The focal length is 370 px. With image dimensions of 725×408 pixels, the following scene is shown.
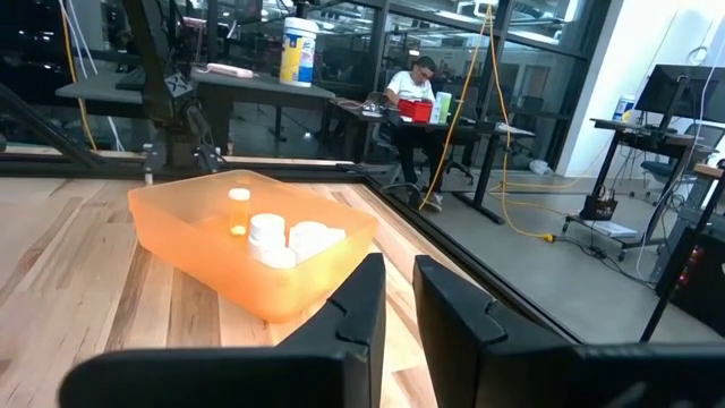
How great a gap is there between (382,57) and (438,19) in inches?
29.22

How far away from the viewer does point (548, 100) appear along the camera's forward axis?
4490mm

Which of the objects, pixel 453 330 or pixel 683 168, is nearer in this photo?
pixel 453 330

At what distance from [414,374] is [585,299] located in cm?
235.2

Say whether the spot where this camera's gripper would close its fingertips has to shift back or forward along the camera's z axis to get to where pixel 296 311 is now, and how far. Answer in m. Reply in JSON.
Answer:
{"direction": "forward", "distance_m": 0.267}

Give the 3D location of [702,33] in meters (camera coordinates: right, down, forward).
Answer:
(3.472, -1.787, 3.794)

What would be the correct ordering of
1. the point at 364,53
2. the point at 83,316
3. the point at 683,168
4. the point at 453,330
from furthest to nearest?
the point at 364,53 > the point at 683,168 > the point at 83,316 > the point at 453,330

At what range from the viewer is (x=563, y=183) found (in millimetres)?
4696

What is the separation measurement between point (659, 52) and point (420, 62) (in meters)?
3.328

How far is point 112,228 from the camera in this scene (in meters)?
0.480

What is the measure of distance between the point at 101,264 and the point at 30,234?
4.73 inches

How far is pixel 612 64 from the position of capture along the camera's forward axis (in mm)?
4185

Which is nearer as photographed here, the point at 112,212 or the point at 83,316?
the point at 83,316

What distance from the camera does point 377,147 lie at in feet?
10.929

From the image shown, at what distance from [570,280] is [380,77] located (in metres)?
2.429

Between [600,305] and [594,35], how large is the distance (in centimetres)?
352.0

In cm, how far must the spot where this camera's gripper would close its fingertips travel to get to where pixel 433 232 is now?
52.4

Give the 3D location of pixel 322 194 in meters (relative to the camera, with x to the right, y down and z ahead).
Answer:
(-0.095, -0.021, 0.744)

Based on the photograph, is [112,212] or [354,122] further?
[354,122]

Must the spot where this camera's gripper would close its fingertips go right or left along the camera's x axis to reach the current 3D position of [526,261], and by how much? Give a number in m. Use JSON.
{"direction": "right", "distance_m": 1.113}

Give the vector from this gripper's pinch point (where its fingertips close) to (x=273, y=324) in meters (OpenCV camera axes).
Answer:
(-0.106, 0.101, 0.257)

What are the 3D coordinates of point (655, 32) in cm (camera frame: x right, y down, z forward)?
(324.5, -196.1, 412.4)

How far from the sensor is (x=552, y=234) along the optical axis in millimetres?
3118

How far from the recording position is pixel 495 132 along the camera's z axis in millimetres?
3071

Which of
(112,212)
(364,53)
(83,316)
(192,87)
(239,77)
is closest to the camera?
(83,316)

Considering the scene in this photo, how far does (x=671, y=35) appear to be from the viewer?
405.2 centimetres

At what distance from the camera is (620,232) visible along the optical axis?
3.070m
